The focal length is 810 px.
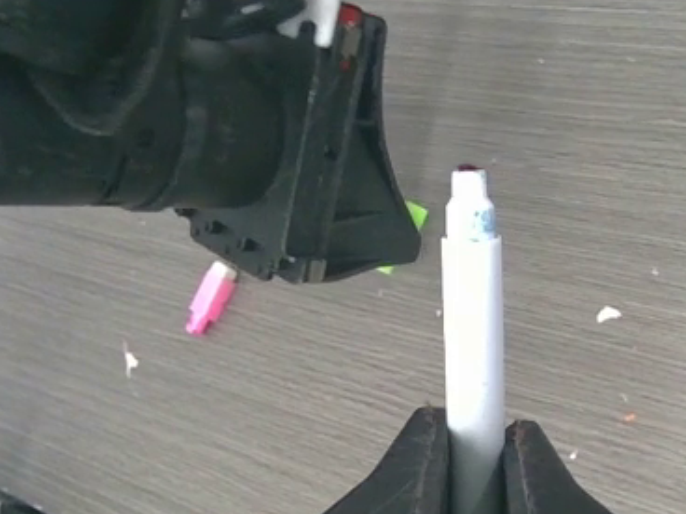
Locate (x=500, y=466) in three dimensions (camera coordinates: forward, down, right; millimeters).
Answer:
(123, 33, 25)

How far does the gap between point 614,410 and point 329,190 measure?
0.490 ft

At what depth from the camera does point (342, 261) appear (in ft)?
1.112

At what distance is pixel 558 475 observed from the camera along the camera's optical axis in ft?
0.343

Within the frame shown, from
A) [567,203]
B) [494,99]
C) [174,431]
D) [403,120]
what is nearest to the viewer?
[567,203]

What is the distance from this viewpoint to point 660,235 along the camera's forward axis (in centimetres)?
33.3

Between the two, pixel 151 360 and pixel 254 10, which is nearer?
pixel 254 10

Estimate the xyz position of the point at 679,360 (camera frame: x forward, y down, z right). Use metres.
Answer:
(0.314, 0.042, 0.139)

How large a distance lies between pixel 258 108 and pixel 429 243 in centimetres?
14.6

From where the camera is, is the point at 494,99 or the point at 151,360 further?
the point at 151,360

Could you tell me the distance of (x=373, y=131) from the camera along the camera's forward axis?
0.313 meters

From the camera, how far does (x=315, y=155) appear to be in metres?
0.284

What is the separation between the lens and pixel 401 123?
0.423m

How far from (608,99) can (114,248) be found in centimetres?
30.5

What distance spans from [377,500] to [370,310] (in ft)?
1.001

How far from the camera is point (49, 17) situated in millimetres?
200

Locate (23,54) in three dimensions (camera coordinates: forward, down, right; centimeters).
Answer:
(20.8, -4.6, -7.2)

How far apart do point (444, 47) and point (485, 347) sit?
326 mm

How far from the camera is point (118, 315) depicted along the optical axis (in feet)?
1.643

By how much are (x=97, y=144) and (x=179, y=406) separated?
24.6cm

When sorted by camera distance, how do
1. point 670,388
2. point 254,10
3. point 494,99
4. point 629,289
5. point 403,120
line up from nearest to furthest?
point 254,10 < point 670,388 < point 629,289 < point 494,99 < point 403,120

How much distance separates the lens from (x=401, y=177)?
41.5 cm
